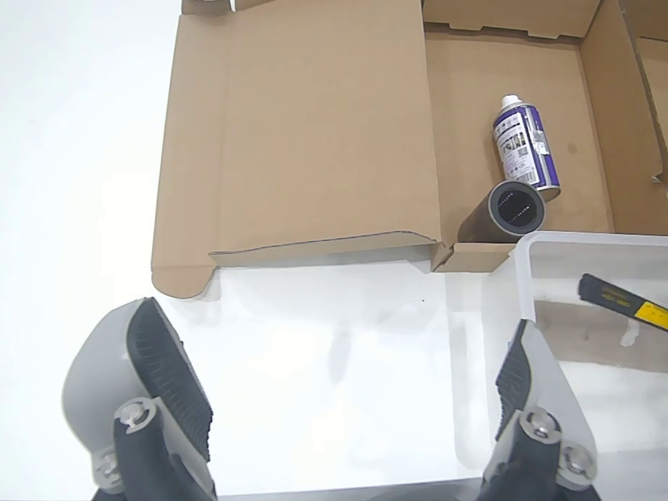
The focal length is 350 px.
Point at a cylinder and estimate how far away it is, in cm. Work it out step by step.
Pixel: (511, 211)
Edge pixels: (500, 242), (502, 182)
Apparent span = √((502 − 500)² + (242 − 182)²) = 60 px
Physical span ≈ 5.0 cm
Depth = focal length × physical span ÷ apparent span = 350 × 5.0 ÷ 60 = 29.2 cm
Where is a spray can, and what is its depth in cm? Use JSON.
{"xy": [521, 142], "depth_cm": 33.1}
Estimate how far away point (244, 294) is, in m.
0.339
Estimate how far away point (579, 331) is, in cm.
34.1
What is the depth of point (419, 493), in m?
0.310
